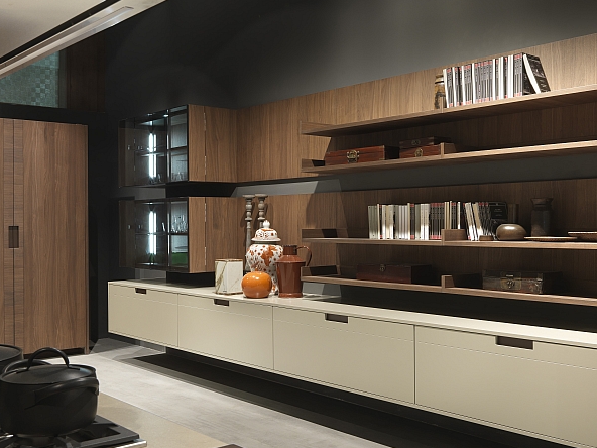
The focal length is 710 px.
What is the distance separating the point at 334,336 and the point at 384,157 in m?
1.04

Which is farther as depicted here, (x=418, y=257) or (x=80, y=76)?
(x=80, y=76)

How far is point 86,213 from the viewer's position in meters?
6.36

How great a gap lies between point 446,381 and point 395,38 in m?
2.10

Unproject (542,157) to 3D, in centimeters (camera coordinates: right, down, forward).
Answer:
(121, -33, 356)

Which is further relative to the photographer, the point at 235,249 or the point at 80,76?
the point at 80,76

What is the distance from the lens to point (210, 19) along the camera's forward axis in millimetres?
5856

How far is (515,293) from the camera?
3.37 metres

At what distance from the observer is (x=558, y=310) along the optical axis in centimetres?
358

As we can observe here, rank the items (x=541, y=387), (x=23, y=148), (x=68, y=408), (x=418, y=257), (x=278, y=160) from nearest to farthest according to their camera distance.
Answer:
(x=68, y=408) → (x=541, y=387) → (x=418, y=257) → (x=278, y=160) → (x=23, y=148)

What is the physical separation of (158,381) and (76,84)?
3300 mm

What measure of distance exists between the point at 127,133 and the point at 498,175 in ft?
11.0

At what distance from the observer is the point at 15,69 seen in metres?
1.74

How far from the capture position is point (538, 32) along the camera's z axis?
11.8 ft

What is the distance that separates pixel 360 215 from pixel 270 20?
1.73m

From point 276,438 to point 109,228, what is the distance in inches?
154

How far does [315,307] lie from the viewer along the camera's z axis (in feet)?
13.6

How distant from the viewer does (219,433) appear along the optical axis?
3.98 meters

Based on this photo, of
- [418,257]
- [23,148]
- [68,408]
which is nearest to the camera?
[68,408]

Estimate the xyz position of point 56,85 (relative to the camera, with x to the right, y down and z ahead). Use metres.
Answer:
(-2.33, -1.34, 6.87)

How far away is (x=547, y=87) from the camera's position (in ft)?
11.0

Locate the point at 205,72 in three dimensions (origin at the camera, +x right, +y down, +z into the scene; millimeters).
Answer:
(-772, -1256, 5906)

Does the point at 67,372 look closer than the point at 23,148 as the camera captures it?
Yes
